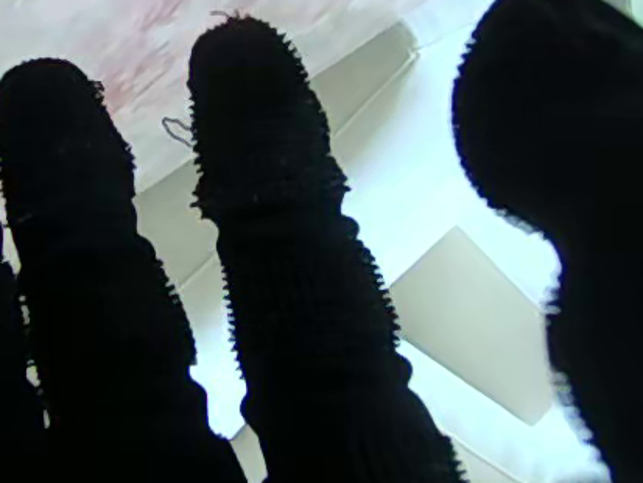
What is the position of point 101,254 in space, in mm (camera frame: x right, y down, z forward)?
(-27, 2, 103)

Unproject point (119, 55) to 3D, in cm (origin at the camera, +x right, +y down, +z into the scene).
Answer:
(-7.9, -7.3, 32.1)

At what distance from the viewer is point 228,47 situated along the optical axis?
0.11 meters

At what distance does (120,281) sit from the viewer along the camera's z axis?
103 millimetres

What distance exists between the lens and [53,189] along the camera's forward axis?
0.10 meters

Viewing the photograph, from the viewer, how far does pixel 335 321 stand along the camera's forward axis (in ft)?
0.36

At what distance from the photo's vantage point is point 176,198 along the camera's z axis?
49.3 centimetres

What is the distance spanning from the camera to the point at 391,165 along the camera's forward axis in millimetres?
577

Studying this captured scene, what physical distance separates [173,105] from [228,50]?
1.056ft

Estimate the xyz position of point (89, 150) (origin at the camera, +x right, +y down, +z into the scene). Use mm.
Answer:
(-30, -12, 106)

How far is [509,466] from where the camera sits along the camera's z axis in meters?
0.53

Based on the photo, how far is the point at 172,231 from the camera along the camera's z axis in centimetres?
48.4

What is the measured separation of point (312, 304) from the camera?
0.11 metres
